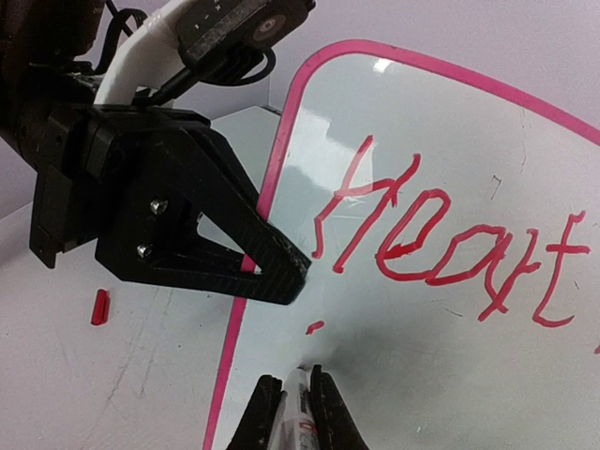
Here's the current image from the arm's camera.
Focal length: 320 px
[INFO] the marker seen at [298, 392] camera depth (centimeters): 8.6
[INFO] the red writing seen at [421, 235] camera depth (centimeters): 11.1
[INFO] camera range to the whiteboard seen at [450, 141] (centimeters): 10.2
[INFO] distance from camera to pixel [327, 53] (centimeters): 10.9
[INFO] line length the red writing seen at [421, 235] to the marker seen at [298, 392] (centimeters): 6.8
